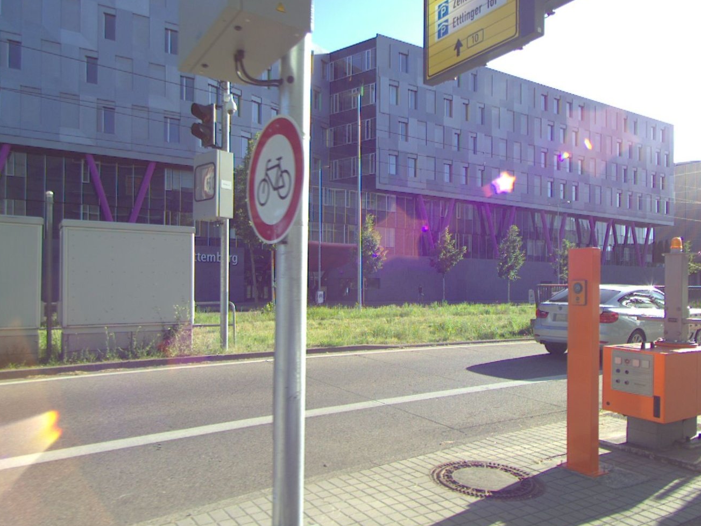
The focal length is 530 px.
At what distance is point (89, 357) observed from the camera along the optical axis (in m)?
8.08

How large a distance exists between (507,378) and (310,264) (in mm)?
45964

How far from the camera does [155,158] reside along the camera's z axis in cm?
4493

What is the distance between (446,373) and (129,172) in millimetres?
42608

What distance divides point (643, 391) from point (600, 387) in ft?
1.24

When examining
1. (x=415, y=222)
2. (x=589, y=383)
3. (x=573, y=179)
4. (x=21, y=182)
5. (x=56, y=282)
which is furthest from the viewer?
(x=573, y=179)

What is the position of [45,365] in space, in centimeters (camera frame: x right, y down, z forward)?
(-440, 142, 736)

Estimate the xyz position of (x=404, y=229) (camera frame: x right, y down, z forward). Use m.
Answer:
(6.16, -3.66, 61.38)

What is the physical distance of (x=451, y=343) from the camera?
1210 centimetres

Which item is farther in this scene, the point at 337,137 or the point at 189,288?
the point at 189,288

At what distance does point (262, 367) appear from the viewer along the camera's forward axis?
8286 millimetres

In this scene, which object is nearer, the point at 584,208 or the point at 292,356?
the point at 292,356

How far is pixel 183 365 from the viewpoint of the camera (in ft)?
26.9

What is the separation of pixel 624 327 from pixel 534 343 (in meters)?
1.70

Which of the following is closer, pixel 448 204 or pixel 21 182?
pixel 21 182

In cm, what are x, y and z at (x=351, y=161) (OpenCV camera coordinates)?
(0, -44, 242)

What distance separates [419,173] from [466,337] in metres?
49.7

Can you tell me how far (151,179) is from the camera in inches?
1794

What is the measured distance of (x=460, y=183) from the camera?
213 feet

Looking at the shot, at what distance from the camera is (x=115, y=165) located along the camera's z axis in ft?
145

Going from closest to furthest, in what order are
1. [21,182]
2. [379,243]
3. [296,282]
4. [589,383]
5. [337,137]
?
[337,137] < [589,383] < [21,182] < [379,243] < [296,282]

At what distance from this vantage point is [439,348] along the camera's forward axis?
36.6 feet

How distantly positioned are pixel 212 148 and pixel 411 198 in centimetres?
5305
